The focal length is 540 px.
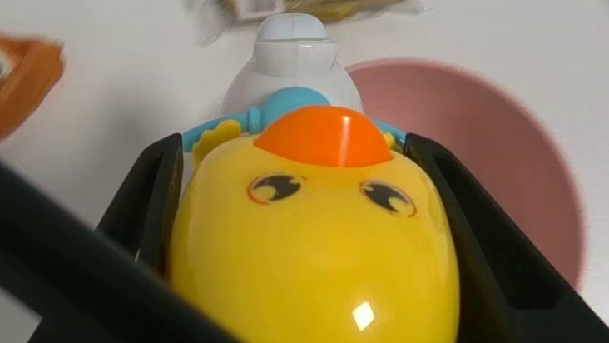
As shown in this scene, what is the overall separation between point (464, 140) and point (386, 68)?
0.063m

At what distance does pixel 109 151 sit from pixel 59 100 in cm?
4.6

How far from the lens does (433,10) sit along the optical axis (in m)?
0.334

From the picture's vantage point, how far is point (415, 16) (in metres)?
0.333

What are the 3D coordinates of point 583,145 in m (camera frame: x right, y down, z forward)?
(0.158, -0.015, 0.323)

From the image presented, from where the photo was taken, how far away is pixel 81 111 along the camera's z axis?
0.311 meters

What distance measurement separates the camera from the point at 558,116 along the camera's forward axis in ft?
1.068

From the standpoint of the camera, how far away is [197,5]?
32.7 cm

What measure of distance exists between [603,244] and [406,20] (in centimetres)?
16.8

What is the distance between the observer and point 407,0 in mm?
334

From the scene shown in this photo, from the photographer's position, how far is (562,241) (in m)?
0.256

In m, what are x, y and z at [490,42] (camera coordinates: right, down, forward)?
(0.110, -0.077, 0.332)

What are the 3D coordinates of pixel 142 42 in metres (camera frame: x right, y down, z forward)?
(-0.100, -0.080, 0.321)

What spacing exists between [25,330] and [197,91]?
0.169 m

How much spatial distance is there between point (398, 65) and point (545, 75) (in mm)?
128

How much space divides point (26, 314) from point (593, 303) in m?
0.313

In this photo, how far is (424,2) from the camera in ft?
1.098

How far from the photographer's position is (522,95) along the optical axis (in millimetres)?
327
